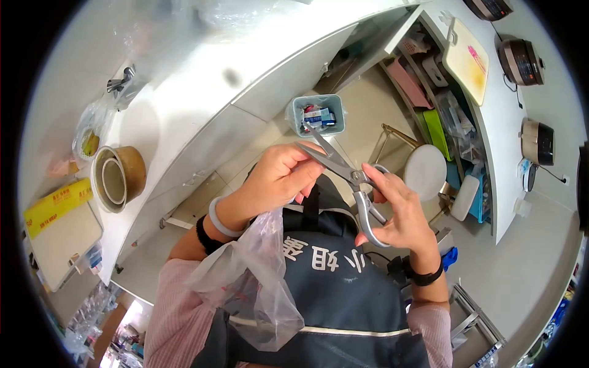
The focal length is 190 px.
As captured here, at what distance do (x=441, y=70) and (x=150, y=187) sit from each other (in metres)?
1.30

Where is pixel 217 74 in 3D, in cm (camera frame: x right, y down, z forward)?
(-18.5, -24.3, 31.2)

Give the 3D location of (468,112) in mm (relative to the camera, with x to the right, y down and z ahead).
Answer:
(800, -374, 604)

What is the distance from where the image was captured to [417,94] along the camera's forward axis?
0.93 meters

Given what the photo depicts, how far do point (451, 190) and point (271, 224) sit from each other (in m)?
1.30

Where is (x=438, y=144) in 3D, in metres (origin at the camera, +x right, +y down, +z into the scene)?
(0.949, -0.320, 1.075)

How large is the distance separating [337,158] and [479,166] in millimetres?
1119

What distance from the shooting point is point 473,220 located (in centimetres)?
108.4

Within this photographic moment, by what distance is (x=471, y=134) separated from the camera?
72.8cm

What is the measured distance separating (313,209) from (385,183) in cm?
17.8

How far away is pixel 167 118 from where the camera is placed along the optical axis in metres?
0.33

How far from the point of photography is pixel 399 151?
1.39 m

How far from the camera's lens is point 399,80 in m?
0.97

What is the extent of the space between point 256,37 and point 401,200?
1.369 ft

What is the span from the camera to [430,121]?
105.1 centimetres

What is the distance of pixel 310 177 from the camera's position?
0.20m

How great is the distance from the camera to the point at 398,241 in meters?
0.23

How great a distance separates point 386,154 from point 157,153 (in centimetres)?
145.5
